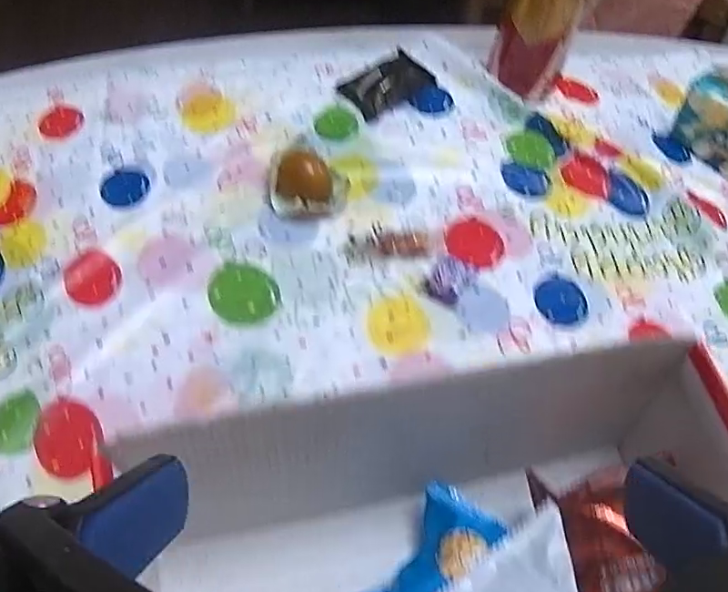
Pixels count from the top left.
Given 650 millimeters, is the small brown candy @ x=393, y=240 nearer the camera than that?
yes
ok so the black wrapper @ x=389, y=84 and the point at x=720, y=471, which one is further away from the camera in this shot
the black wrapper @ x=389, y=84
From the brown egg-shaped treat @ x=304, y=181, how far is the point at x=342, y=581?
roughly 269 millimeters
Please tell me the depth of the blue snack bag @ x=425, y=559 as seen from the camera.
roughly 301 millimeters
